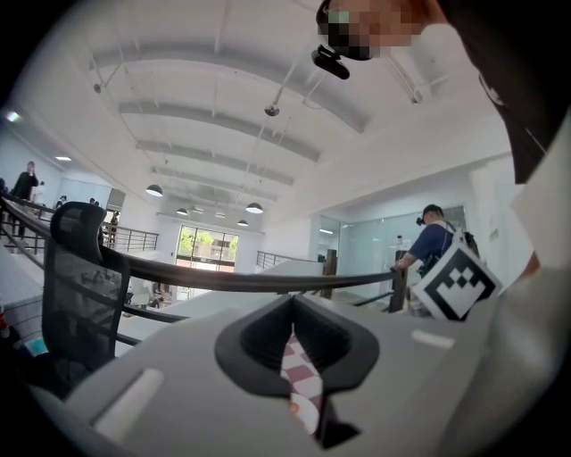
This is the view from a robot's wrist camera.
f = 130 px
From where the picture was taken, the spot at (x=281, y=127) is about 2.53 m away.
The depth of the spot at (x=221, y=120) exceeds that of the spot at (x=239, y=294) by 0.53 m.
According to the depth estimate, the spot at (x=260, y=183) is 4.70 m from the camera.
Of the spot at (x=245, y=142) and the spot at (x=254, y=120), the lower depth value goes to the spot at (x=254, y=120).
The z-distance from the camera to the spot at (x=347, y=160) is 2.59 m.
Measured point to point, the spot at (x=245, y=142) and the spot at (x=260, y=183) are 1.79 m apart.
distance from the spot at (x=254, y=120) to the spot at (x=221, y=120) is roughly 0.73 m
